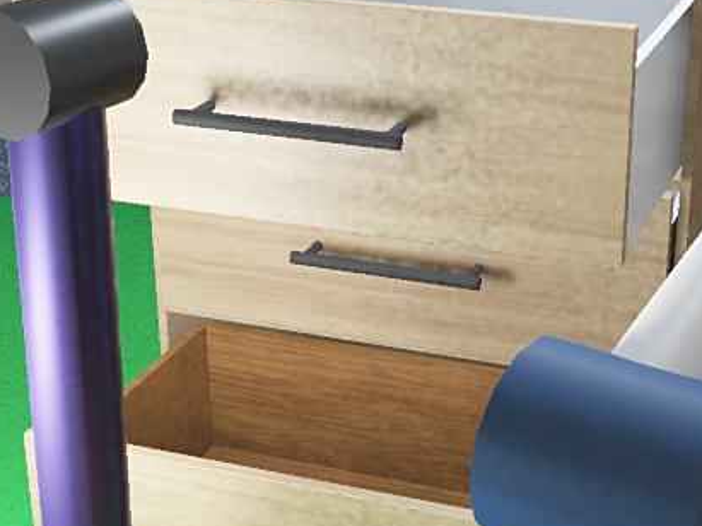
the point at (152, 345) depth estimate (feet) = 5.4
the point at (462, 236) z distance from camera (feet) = 3.2
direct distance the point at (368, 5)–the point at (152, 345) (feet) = 2.6
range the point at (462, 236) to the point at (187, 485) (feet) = 0.9
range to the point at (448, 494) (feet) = 4.3
